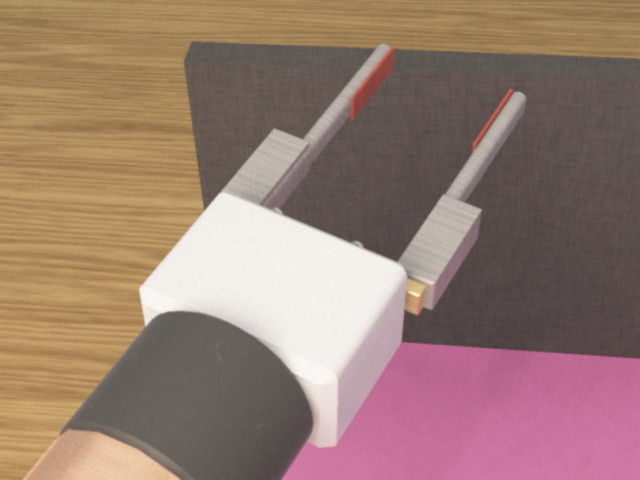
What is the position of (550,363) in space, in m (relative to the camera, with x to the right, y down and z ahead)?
(0.142, 0.076, 0.762)

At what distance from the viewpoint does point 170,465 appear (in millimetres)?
375

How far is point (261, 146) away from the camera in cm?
49.8

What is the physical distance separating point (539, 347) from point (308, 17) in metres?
1.60

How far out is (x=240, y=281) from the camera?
16.99 inches

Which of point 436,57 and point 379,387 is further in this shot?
point 379,387

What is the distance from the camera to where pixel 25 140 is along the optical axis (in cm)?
202.9

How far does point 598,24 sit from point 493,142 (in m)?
1.80

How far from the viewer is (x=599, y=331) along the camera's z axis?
2.464ft

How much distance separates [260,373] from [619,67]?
1.067 feet

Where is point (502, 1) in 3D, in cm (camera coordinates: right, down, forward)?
(33.9, -44.3, 229.6)

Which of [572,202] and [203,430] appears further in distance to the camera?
[572,202]

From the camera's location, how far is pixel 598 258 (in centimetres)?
71.3

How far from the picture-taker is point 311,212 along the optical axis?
0.72 meters

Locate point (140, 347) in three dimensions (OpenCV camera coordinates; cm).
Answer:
(-5.9, 3.6, 40.8)

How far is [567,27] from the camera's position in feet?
7.28

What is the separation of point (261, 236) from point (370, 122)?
9.46 inches

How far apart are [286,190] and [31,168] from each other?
1.55 m

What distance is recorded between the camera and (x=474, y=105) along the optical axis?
0.66 metres

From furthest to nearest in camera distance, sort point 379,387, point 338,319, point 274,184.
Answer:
1. point 379,387
2. point 274,184
3. point 338,319

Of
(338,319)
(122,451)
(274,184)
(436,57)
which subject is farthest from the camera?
(436,57)

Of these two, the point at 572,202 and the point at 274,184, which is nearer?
the point at 274,184

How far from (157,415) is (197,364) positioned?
2.2 cm
